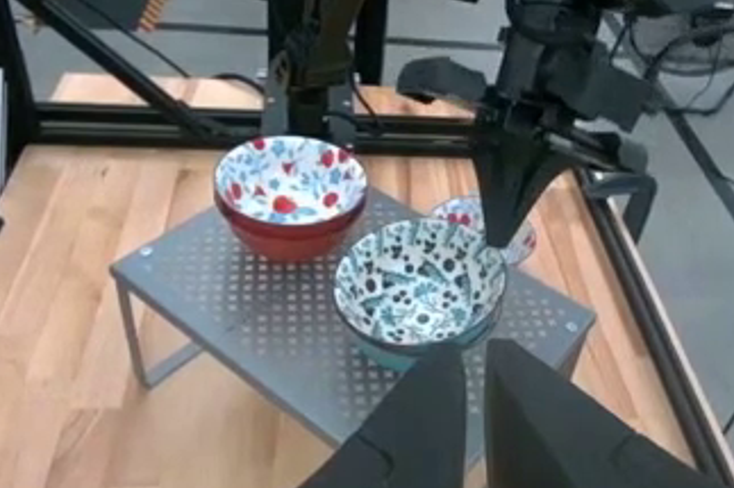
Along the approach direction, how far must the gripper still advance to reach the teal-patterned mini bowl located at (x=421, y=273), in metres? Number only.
0.366
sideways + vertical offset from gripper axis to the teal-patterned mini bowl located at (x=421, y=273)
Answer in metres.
left 0.002, down 0.138
